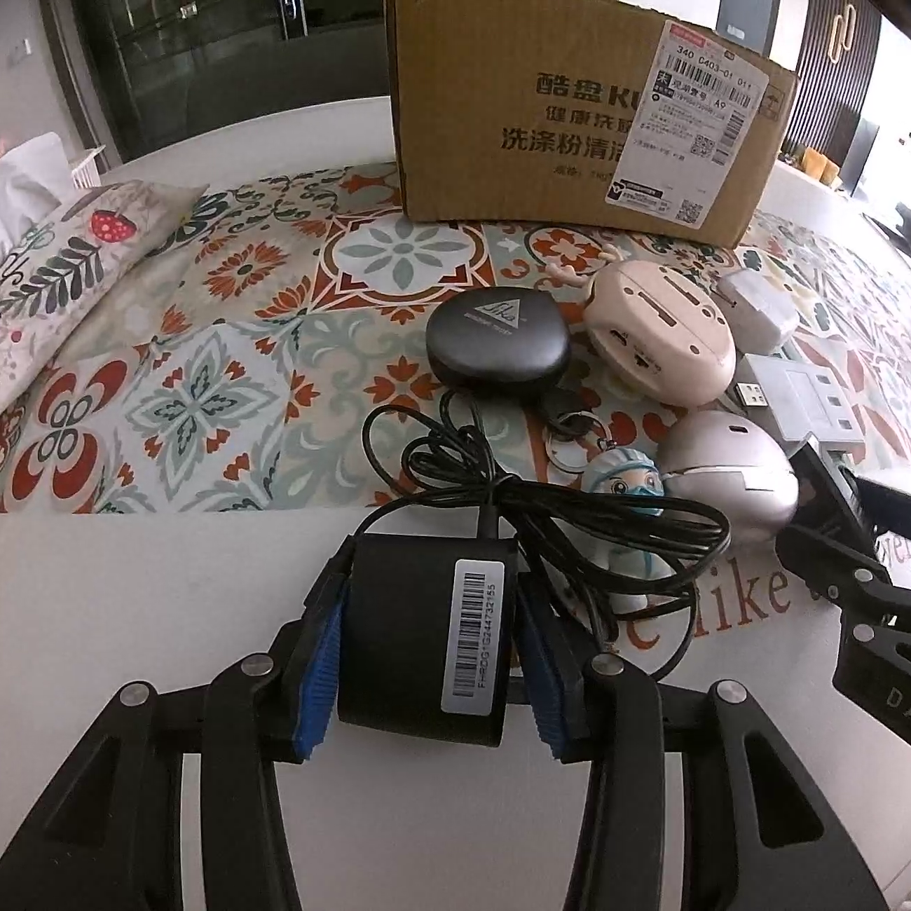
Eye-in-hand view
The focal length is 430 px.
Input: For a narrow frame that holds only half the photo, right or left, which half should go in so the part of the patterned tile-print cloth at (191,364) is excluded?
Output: Right.
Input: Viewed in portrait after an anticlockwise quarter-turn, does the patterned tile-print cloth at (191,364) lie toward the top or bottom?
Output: Bottom.
